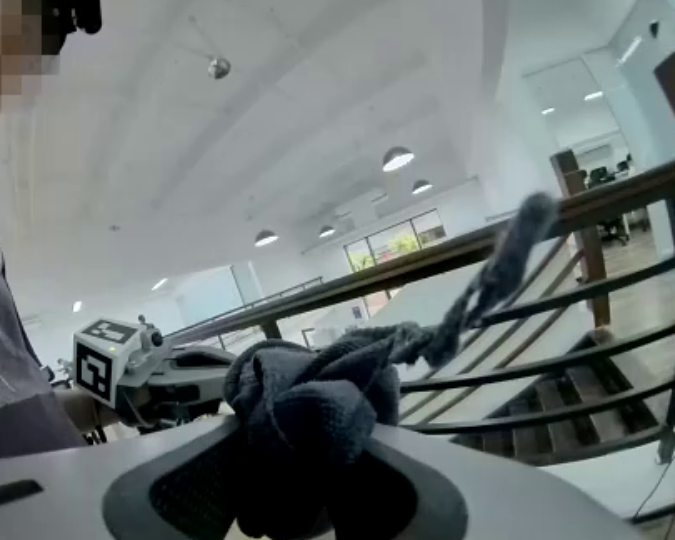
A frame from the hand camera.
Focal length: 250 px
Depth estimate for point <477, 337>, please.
194 cm
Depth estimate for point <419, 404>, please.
224 cm
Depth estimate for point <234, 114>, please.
300 cm
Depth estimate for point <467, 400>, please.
199 cm
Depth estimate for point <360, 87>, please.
349 cm
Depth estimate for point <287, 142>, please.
396 cm
